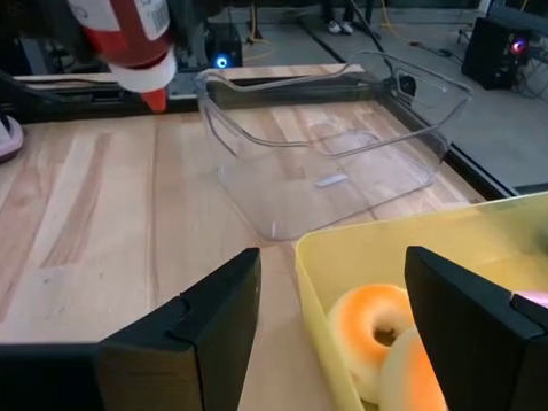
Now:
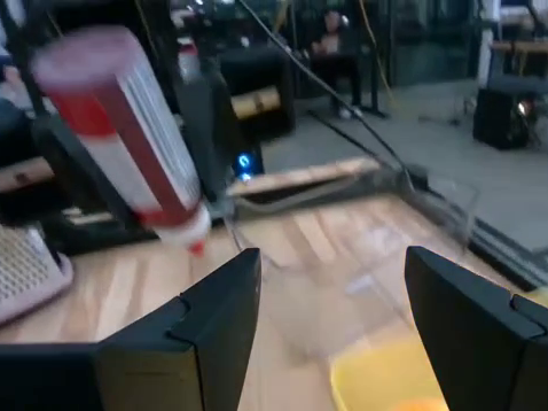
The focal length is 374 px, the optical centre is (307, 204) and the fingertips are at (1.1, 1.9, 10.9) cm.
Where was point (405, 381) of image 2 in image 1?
[367, 264]
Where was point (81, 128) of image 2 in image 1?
out of view
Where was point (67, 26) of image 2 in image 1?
out of view
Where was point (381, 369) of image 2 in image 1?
[344, 249]
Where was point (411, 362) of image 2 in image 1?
[375, 246]
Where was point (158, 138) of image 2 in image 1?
out of view
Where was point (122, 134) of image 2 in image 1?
out of view
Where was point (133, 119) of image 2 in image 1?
out of view
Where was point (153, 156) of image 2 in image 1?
out of view
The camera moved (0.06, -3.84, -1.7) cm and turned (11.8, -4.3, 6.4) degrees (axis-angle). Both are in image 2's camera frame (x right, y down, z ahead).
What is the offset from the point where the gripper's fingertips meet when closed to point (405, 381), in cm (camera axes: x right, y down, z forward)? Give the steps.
Match in image 1: (367, 264)
Lens distortion: small
Without the rotation = (367, 264) rotated by (-11.8, 4.3, -6.4) degrees = (412, 339)
Parallax in y = 339 − 381 = -42 px
Pixels from centre = 339 − 204 = 135 px
Depth = (focal length × move down − pixels from centre × move ahead) ÷ parallax = (374 × (-3.84) − 135 × (-1.7)) ÷ (-42) = (-1436.16 − (-229.5)) ÷ (-42) = -1206.66 ÷ (-42) = 28.7 cm
Right of the camera ≈ 7.6 cm
Down from the camera ≈ 13.8 cm
Offset = (right, down, depth) − fingertips = (7.6, 13.8, 28.7) − (1.1, 1.9, 10.9) = (6.5, 11.9, 17.8) cm
Between the fingers? no
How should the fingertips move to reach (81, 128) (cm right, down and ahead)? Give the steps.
Match in image 1: out of view, so can't triangulate
Estimated depth ≈ 12.4 cm
Right of the camera = (x − centre x) × depth ÷ focal length = (81 − 307) × 12.4 ÷ 374 = -7.5 cm
Down from the camera = (y − centre y) × depth ÷ focal length = (128 − 204) × 12.4 ÷ 374 = -2.5 cm
Offset = (right, down, depth) − fingertips = (-7.5, -2.5, 12.4) − (1.1, 1.9, 10.9) = (-8.6, -4.4, 1.5) cm
Between the fingers? no
